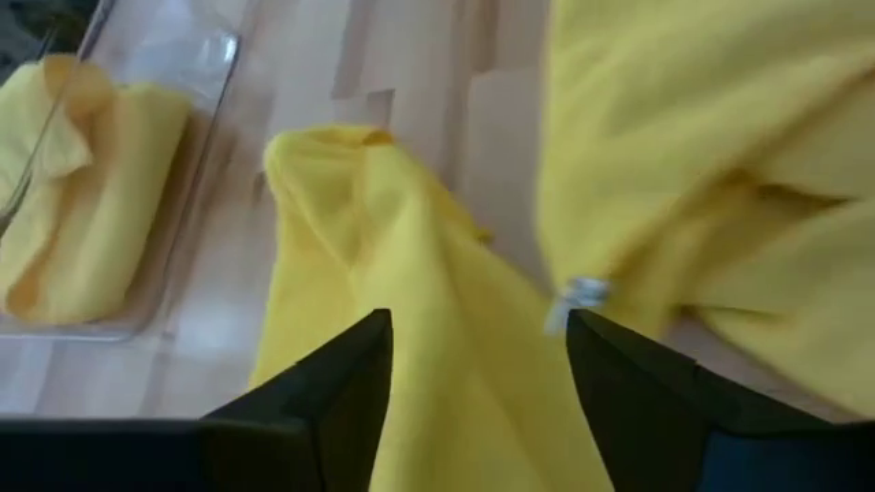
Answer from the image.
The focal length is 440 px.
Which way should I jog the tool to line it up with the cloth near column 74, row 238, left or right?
left
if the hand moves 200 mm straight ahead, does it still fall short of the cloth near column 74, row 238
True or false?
False
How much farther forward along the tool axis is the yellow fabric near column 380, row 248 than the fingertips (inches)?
2.8
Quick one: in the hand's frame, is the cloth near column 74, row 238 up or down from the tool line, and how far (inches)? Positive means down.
1.0
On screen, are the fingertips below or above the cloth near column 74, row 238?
Below
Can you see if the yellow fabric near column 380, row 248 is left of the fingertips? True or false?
True
